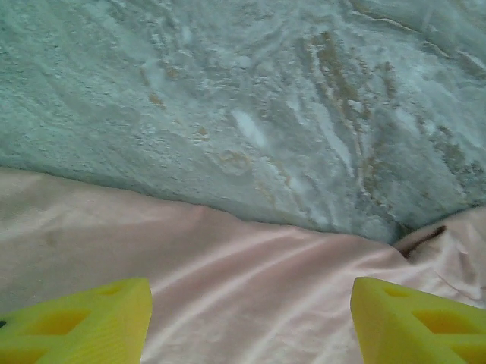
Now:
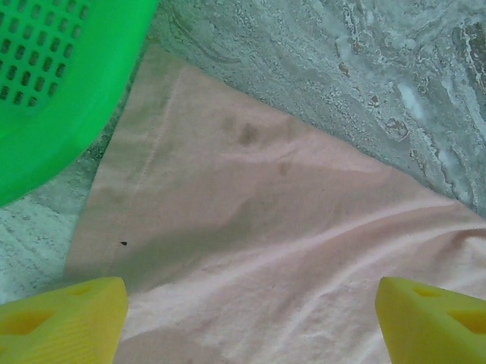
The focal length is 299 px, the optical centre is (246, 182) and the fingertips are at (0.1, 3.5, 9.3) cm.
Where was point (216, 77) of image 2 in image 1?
out of view
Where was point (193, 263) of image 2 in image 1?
out of view
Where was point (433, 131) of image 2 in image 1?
[280, 158]
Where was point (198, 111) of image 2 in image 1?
out of view
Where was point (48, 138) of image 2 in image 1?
out of view
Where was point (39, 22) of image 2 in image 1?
out of view
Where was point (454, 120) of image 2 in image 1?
[305, 142]
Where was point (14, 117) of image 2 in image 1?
out of view
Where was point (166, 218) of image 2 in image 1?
out of view
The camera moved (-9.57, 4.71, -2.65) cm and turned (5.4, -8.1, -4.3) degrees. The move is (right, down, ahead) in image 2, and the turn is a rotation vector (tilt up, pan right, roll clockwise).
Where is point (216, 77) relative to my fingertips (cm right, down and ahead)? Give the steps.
Same point in image 1: out of view, so can't triangulate
Depth ≈ 19.1 cm
Right of the camera = (x − centre x) × depth / focal length = (216 − 246) × 19.1 / 299 = -1.9 cm
Down from the camera = (y − centre y) × depth / focal length = (77 − 182) × 19.1 / 299 = -6.7 cm
Offset = (right, down, depth) − fingertips = (-1.9, -6.7, 19.1) − (0.1, 3.5, 9.3) = (-2.0, -10.2, 9.8) cm
Between the fingers? no
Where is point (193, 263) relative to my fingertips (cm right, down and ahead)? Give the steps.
Same point in image 1: out of view, so can't triangulate
Depth ≈ 19.3 cm
Right of the camera = (x − centre x) × depth / focal length = (193 − 246) × 19.3 / 299 = -3.4 cm
Down from the camera = (y − centre y) × depth / focal length = (263 − 182) × 19.3 / 299 = 5.2 cm
Offset = (right, down, depth) − fingertips = (-3.4, 5.2, 19.3) − (0.1, 3.5, 9.3) = (-3.5, 1.7, 10.0) cm
Between the fingers? no
